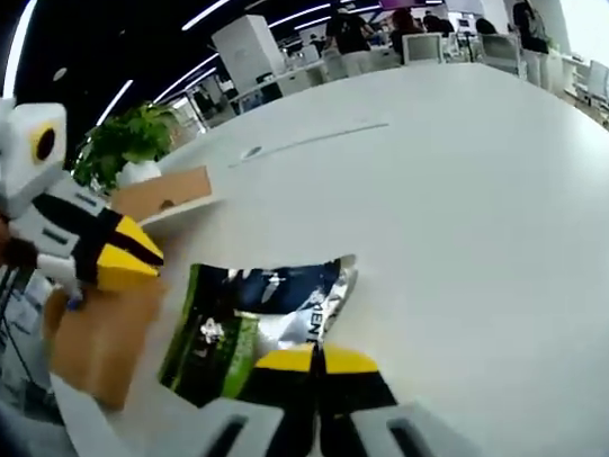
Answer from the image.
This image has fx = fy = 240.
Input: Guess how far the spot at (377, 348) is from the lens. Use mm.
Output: Roughly 111 mm.
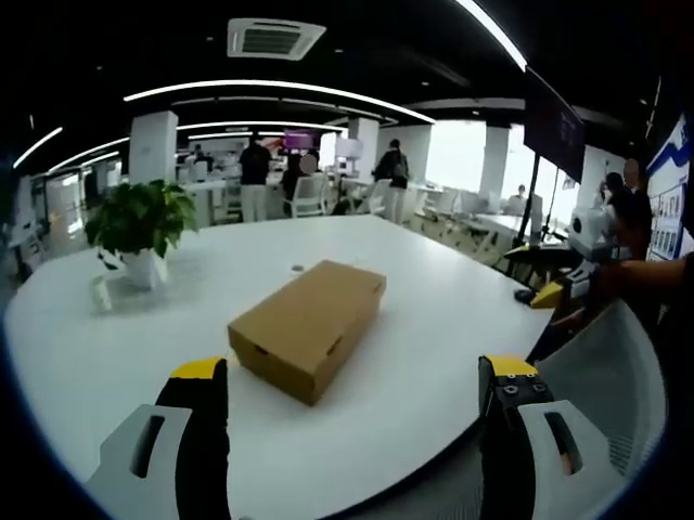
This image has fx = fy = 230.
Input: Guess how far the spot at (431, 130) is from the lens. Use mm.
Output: Roughly 5113 mm.
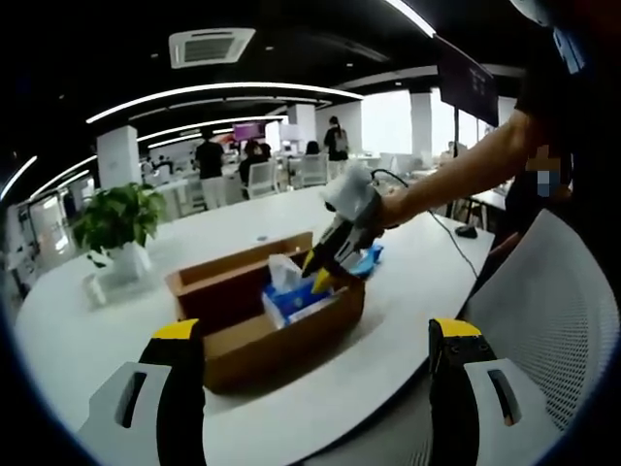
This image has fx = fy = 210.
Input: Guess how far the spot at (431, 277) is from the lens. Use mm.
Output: Roughly 444 mm.
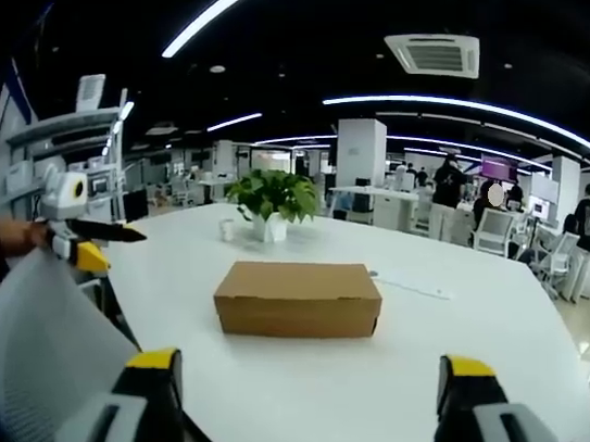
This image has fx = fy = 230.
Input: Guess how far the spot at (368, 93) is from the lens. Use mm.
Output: Roughly 3627 mm.
